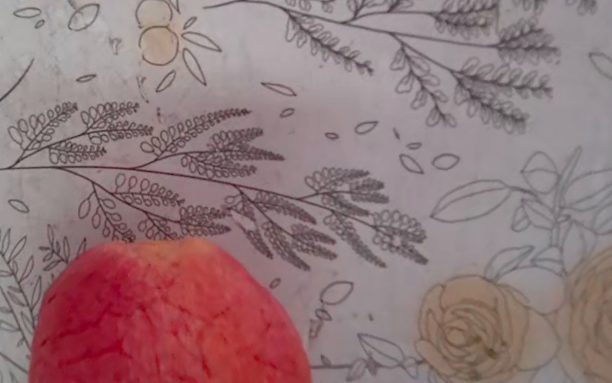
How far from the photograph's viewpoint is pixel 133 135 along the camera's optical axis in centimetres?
13.3

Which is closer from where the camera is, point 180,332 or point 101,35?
point 180,332

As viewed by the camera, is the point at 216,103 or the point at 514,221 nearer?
the point at 216,103

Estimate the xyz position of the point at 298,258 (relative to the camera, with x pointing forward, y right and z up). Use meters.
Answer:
(0.146, -0.003, -0.016)

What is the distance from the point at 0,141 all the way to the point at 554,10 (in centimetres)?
14.8

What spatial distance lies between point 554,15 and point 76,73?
12.5 centimetres

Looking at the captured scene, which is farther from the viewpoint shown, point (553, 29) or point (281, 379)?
point (553, 29)

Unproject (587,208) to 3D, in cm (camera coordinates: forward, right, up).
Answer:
(16.8, 6.6, -0.3)

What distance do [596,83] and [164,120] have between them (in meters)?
0.111

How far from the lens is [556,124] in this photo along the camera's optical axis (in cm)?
16.6

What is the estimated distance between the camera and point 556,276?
0.166 m

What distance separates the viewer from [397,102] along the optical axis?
0.504 feet

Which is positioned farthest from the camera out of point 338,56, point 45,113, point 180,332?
point 338,56

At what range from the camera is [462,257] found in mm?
159

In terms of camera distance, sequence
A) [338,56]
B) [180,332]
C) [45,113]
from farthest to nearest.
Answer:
1. [338,56]
2. [45,113]
3. [180,332]

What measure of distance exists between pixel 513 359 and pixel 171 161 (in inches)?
3.79

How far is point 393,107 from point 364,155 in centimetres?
1.4

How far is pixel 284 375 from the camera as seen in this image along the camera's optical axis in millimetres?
96

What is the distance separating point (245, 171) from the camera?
14.2 centimetres

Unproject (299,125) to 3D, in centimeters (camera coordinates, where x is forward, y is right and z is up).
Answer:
(14.6, -0.3, 1.6)

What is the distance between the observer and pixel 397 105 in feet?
0.504

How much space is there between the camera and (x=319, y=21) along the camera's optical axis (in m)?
0.147

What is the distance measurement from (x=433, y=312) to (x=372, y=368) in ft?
0.066
